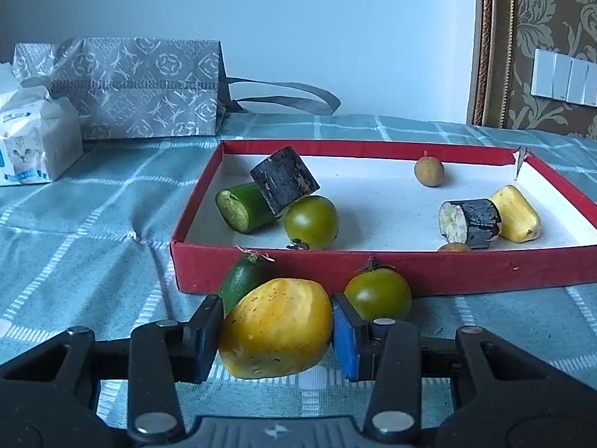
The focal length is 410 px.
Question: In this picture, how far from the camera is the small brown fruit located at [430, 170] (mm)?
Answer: Its depth is about 351 millimetres.

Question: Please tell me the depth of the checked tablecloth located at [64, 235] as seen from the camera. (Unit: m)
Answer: Roughly 0.28 metres from the viewpoint.

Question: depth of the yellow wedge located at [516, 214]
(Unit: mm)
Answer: The camera is 274 millimetres from the yellow wedge located at [516, 214].

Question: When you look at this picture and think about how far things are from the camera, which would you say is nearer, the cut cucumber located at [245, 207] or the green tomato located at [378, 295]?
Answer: Closer: the green tomato

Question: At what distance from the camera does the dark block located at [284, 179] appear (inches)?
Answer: The dark block located at [284, 179] sits about 10 inches away.

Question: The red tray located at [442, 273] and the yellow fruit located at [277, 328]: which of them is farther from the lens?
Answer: Looks like the red tray.

